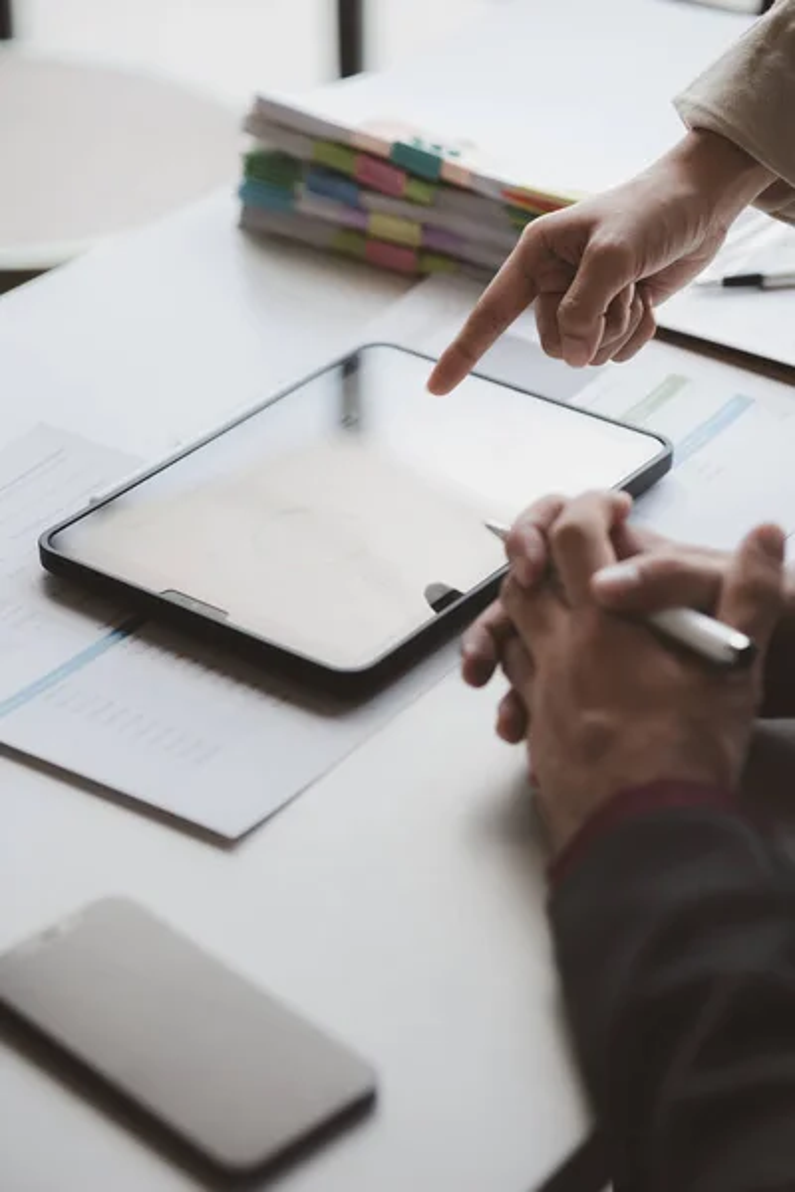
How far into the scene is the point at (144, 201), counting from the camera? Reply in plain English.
I'd estimate 208 centimeters.
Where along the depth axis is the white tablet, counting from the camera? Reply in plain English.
Looks like 131 centimeters.
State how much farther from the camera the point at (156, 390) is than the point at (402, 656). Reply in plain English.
About 25 centimeters further away.
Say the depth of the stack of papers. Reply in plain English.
It's about 160 centimeters away.
